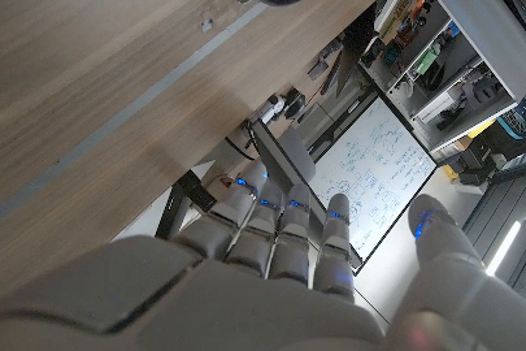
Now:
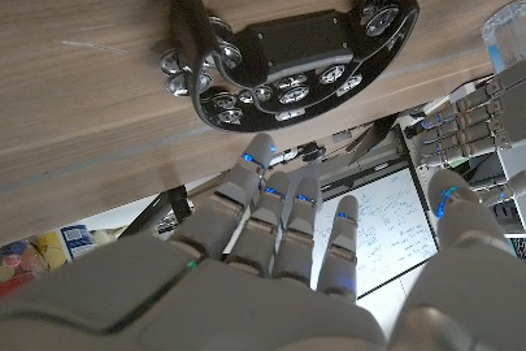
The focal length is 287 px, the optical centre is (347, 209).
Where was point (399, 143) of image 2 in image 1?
[361, 77]
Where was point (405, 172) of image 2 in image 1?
[378, 101]
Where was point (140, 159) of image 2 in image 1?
[152, 119]
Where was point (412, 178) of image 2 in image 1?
[386, 105]
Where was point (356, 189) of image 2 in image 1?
[338, 139]
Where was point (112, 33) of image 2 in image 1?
out of view
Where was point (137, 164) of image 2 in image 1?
[148, 130]
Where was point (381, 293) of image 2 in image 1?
[398, 227]
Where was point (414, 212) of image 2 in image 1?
[401, 137]
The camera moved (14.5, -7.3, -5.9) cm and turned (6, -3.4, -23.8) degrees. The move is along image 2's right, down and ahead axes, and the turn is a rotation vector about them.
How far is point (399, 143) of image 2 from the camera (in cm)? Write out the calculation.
Match in image 1: (361, 77)
Lens distortion: small, but non-square pixels can throw off triangulation
Depth by eye ≈ 237.3 cm
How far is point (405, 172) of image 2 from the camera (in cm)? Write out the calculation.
Match in image 1: (378, 101)
Lens distortion: small, but non-square pixels can throw off triangulation
Depth by eye ≈ 230.8 cm
